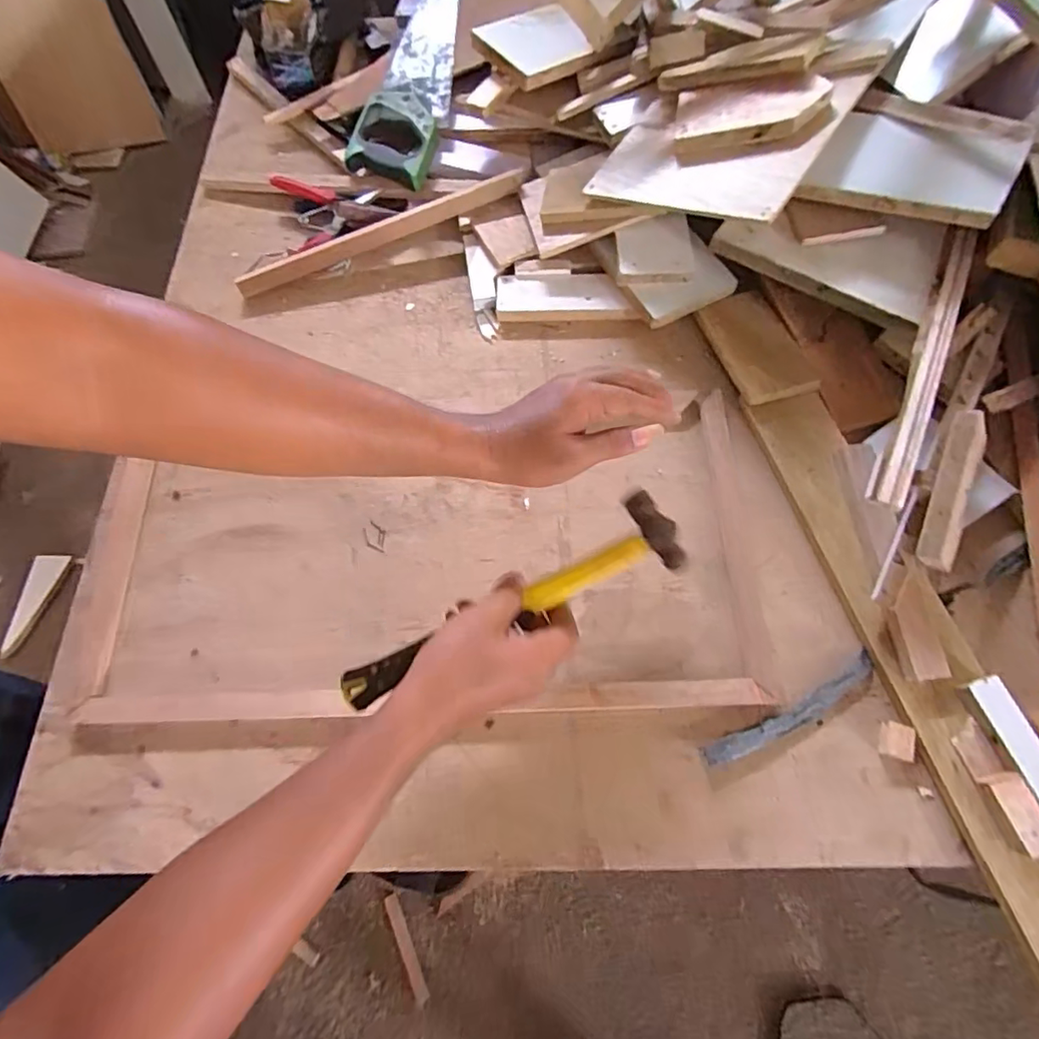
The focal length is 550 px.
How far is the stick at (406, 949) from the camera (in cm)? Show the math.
Endpoints: (388, 893), (424, 1006)
Physical size ≈ 23.1 cm
Apparent size = √((424 - 388)² + (1006 - 893)²) = 119 px
Distance = focal length × physical size / apparent size = 550 × 23.1 / 119 = 106.8 cm
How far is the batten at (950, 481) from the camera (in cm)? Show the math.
Endpoints: (976, 409), (932, 570)
Physical size ≈ 13.8 cm
Apparent size = √((976 - 932)² + (570 - 409)²) = 167 px
Distance = focal length × physical size / apparent size = 550 × 13.8 / 167 = 45.4 cm
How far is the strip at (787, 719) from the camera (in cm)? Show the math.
Endpoints: (710, 766), (872, 666)
Physical size ≈ 16.5 cm
Apparent size = √((872 - 710)² + (766 - 666)²) = 190 px
Distance = focal length × physical size / apparent size = 550 × 16.5 / 190 = 47.8 cm
